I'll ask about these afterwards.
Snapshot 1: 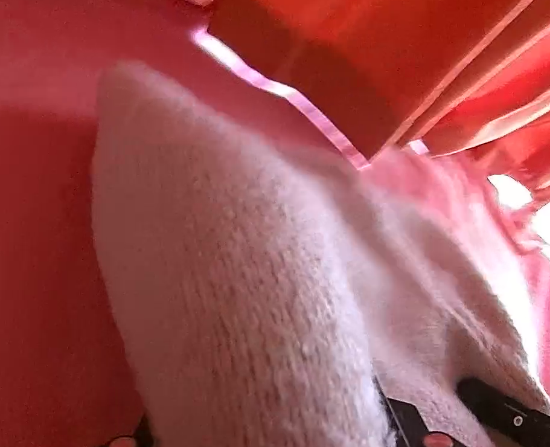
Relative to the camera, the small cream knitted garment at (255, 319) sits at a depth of 8.4 cm.
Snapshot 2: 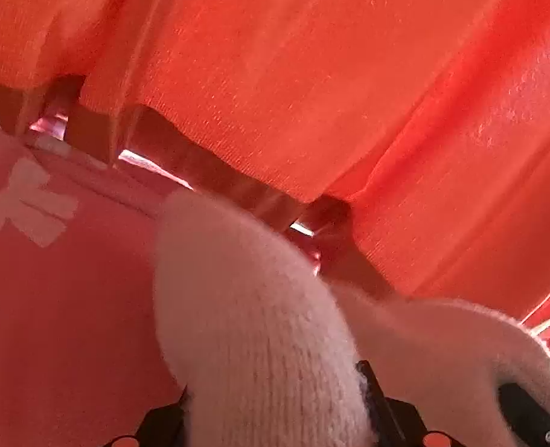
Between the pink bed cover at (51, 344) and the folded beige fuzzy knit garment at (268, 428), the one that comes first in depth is the folded beige fuzzy knit garment.
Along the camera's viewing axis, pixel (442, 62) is 30.7 cm out.
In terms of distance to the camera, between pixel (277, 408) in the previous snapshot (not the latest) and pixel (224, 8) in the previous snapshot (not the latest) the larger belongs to pixel (224, 8) in the previous snapshot (not the latest).
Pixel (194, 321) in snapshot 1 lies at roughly 8.7 cm from the camera.
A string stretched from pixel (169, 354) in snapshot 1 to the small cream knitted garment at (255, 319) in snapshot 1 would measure 2.4 cm.
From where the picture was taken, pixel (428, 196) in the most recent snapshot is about 37.0 cm away.
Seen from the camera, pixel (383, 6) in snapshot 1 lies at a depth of 30.2 cm.
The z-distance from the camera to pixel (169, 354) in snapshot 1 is 8.5 cm.
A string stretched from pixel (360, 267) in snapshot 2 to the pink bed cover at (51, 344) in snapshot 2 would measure 33.1 cm.
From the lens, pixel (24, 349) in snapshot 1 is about 13.5 cm away.
